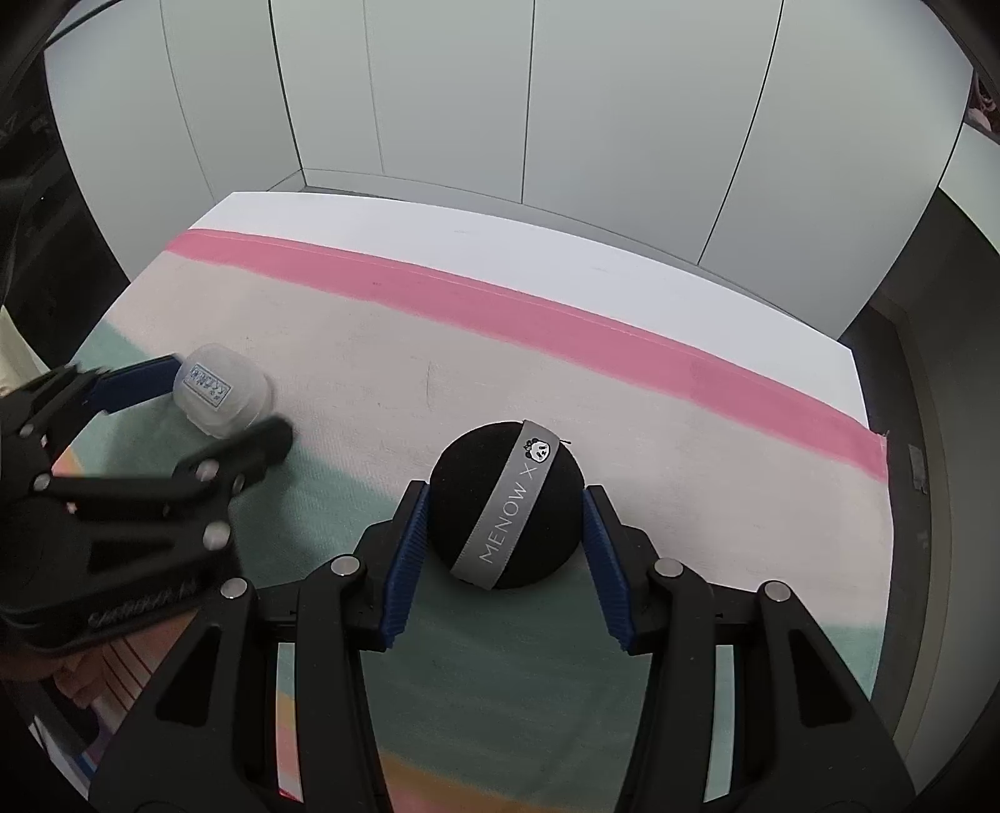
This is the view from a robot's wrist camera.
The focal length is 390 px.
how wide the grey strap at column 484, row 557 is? 0.5 inches.
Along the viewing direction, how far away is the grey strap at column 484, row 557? 3.9 inches.
